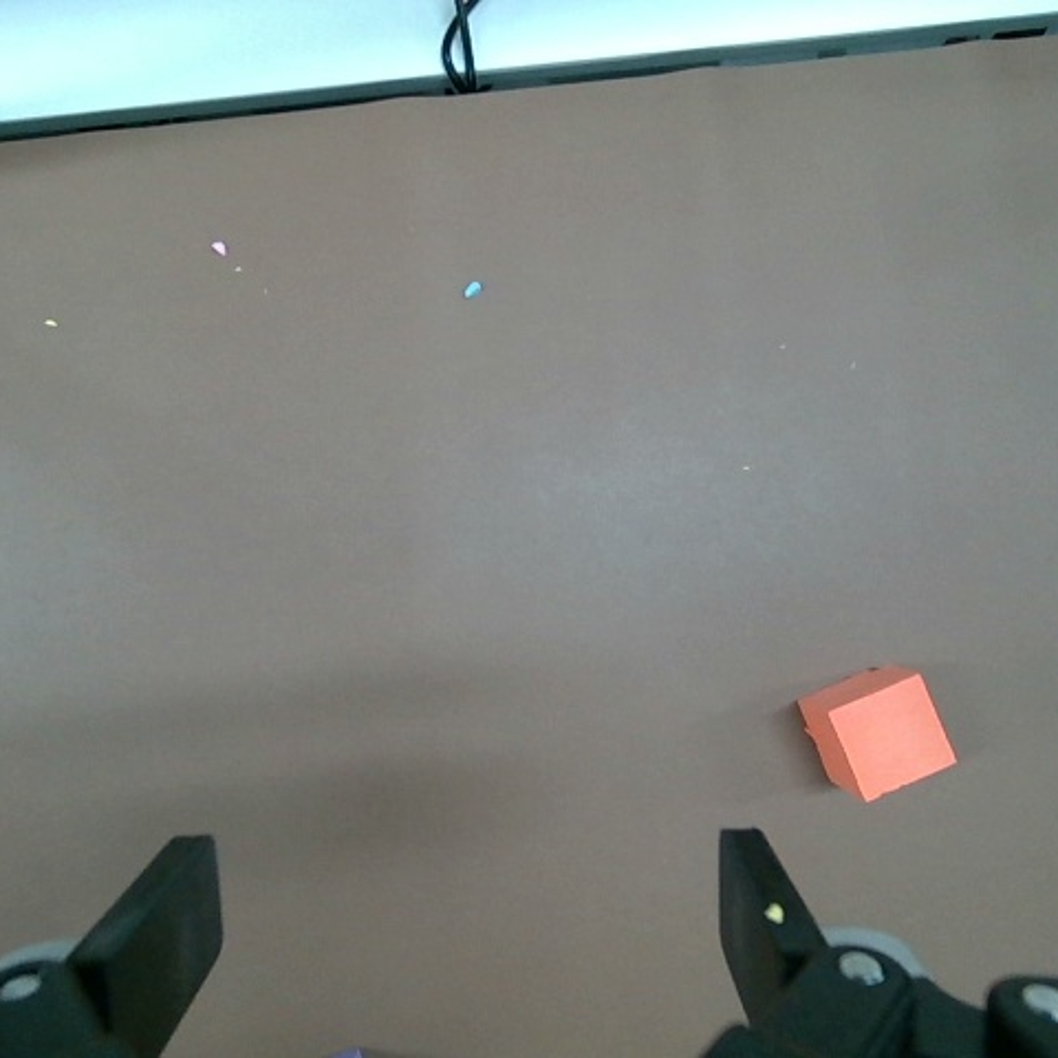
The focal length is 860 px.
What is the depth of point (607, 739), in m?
0.569
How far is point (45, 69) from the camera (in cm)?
58.9
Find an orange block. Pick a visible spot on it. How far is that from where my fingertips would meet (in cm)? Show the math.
Where the fingertips would meet: pixel (471, 843), depth ≈ 16.4 cm
Orange block: pixel (871, 726), depth ≈ 51.0 cm
Ahead = object depth - fingertip depth = 51.0 - 16.4 = 34.6 cm
Right of the fingertips ≈ 21.7 cm
Down from the fingertips ≈ 5.7 cm
Total distance = sqrt(ahead^2 + right^2 + down^2) = sqrt(34.6^2 + 21.7^2 + 5.7^2) = 41.2 cm
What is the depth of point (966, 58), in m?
0.590
